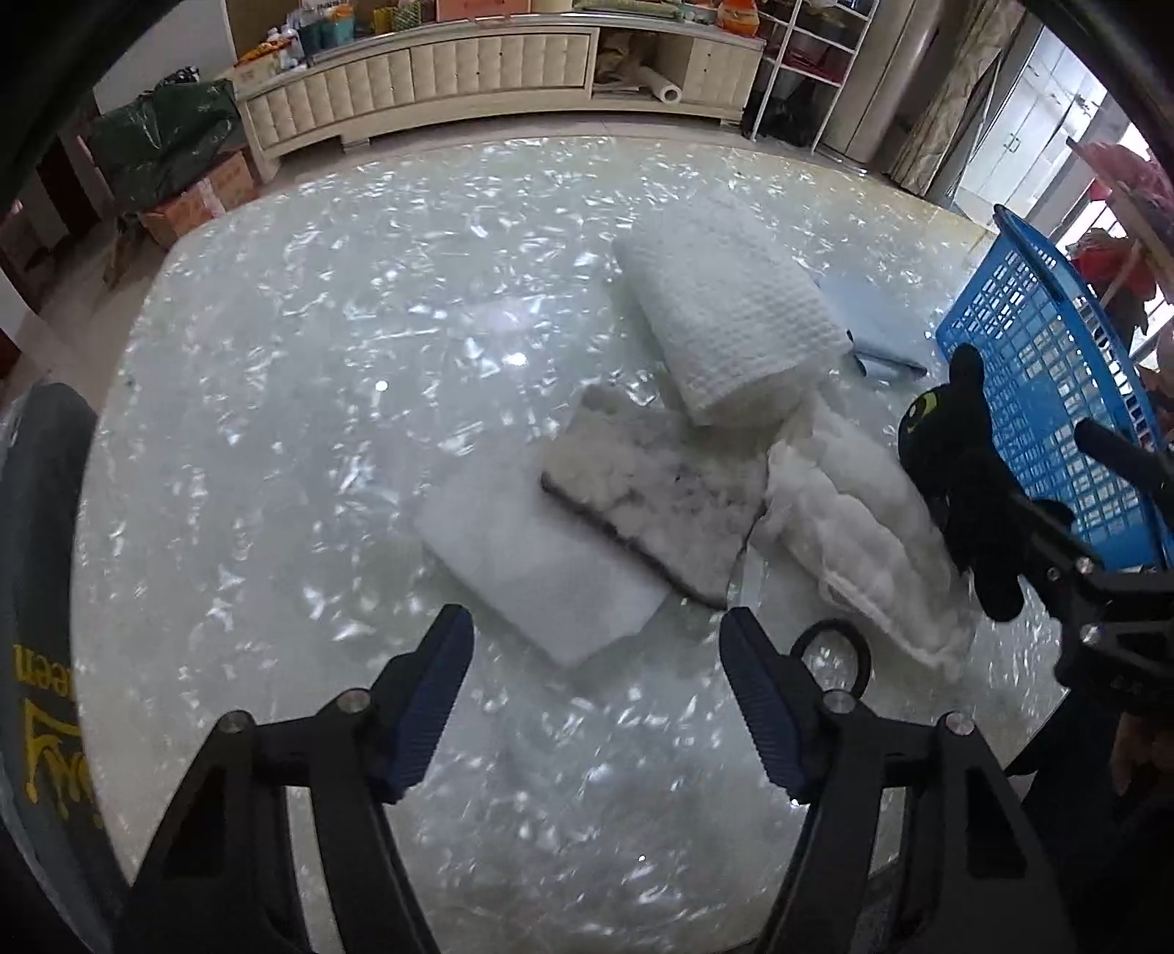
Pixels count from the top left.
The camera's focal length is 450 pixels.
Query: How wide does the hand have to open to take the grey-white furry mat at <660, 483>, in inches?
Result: about 3.8 inches
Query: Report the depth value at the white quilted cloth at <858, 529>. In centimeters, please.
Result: about 17.9 centimeters
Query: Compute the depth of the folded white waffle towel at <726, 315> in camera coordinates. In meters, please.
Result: about 0.191 meters
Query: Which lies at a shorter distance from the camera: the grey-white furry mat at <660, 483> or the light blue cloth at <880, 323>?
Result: the grey-white furry mat
